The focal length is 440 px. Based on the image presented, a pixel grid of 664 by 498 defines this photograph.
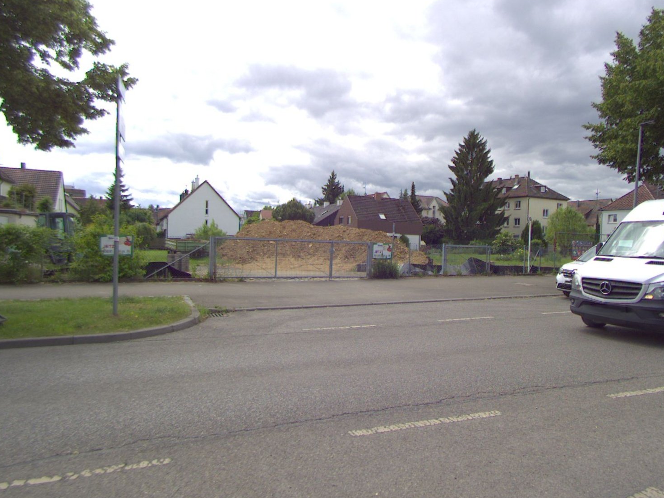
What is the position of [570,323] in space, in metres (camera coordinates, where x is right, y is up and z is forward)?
(4.73, -1.42, 8.71)

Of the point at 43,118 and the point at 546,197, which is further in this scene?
the point at 546,197

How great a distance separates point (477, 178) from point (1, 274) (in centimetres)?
6909

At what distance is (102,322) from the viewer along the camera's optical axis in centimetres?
725

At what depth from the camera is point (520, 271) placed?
1988 centimetres

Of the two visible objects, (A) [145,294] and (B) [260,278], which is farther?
(B) [260,278]

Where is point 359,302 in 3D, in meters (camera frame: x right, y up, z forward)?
(0.71, -1.28, 11.18)

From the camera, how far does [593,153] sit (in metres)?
19.6

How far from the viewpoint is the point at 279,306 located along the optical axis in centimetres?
1011

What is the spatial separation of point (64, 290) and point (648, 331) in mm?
12310

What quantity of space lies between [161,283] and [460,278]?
10.1m

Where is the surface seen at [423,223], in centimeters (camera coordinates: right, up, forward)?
(1656, 443, 7952)

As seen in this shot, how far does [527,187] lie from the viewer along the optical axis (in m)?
75.2

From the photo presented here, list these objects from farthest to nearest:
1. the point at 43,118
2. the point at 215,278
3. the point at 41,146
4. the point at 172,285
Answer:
the point at 215,278
the point at 172,285
the point at 41,146
the point at 43,118

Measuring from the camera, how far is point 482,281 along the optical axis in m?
15.6

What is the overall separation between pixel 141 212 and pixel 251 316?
6391 centimetres

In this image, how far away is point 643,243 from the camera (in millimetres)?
9646

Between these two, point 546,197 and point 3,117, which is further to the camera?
point 546,197

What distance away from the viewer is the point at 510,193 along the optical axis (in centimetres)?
7623

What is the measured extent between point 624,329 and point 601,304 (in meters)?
0.77

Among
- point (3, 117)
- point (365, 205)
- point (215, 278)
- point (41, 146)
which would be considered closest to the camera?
point (3, 117)

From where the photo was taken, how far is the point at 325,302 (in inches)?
423

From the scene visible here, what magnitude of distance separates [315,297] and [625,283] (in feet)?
22.1
